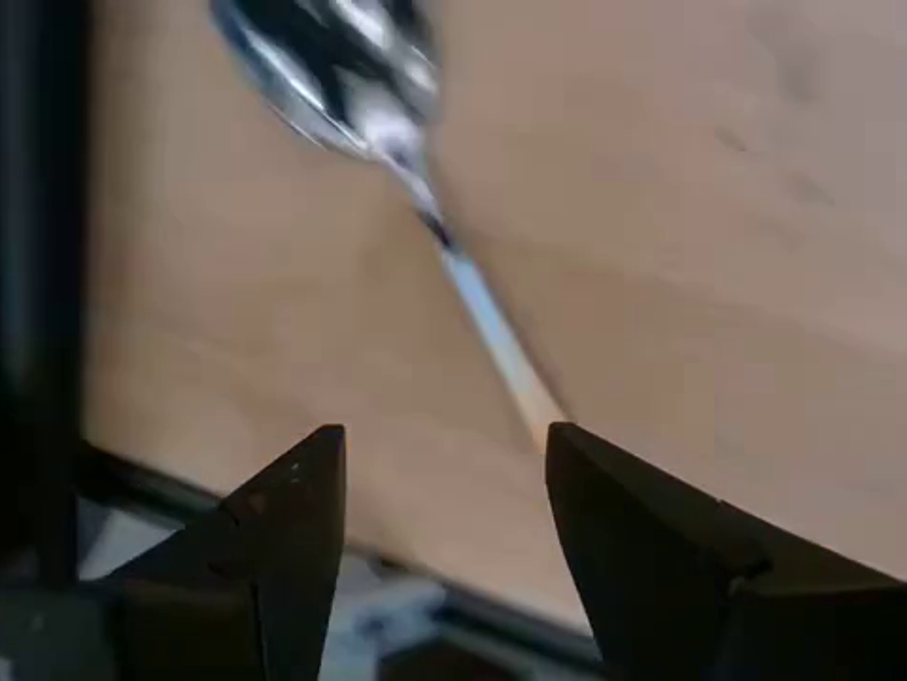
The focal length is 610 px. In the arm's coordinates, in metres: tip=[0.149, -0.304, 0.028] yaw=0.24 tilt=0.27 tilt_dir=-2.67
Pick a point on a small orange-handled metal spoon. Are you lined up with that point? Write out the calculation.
Small orange-handled metal spoon: at (482, 309)
Going straight down, the gripper lands at: (468, 377)
Gap right in the picture ≈ 0.002 m
Gap up in the picture ≈ 0.016 m
Picture right, in the arm's axes = (cos(yaw), sin(yaw)) = (cos(0.24), sin(0.24)) = (0.971, 0.238)
Picture up, in the arm's axes = (-sin(yaw), cos(yaw)) = (-0.238, 0.971)
Move = gap right × picture right + gap up × picture up = 0.002 × (0.971, 0.238) + 0.016 × (-0.238, 0.971) = (-0.002, 0.016) m
New position = tip + move = (0.149, -0.304) + (-0.002, 0.016) = (0.147, -0.288) m
Length of the move = √((-0.002)² + 0.016²) = 0.016 m
Lined up (within 0.02 m)? 0.016 < 0.02, so yes
